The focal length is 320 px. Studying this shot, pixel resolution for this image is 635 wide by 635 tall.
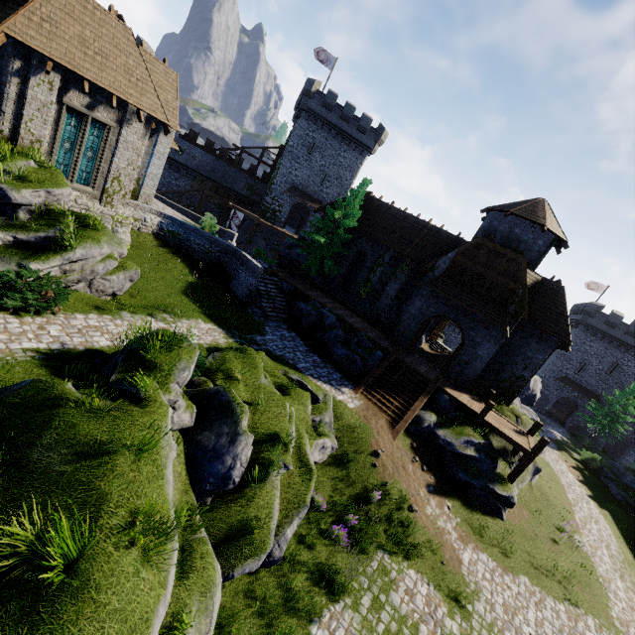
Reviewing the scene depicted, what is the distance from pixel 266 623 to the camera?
8.20 m

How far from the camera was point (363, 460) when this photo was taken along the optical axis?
1445 centimetres

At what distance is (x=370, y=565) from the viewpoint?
1113cm

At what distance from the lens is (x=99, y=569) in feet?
15.3

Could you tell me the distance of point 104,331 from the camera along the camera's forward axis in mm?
11375

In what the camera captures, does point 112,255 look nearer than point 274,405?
No

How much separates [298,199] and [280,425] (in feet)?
122

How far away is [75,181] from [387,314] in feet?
72.6

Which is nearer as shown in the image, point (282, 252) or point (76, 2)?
point (76, 2)

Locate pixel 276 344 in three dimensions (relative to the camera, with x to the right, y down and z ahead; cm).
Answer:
(-239, 158, 1844)

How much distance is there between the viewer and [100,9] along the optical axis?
15.0 metres

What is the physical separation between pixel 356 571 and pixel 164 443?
7245 millimetres

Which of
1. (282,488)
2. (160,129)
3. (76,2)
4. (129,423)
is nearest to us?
(129,423)

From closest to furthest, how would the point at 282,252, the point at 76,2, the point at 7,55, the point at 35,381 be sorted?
1. the point at 35,381
2. the point at 7,55
3. the point at 76,2
4. the point at 282,252

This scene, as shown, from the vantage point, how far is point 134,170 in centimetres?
1848

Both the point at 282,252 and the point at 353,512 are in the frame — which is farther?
the point at 282,252

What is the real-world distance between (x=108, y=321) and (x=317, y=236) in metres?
16.4

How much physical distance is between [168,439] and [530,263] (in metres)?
24.9

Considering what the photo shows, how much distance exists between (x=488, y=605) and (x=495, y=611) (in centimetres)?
27

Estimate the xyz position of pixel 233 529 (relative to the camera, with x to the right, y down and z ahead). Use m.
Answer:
(-2.27, 5.74, 8.61)

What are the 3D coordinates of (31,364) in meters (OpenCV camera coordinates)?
(-7.61, 1.25, 8.45)

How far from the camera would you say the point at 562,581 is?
50.1 feet

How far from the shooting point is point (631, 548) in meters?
22.3
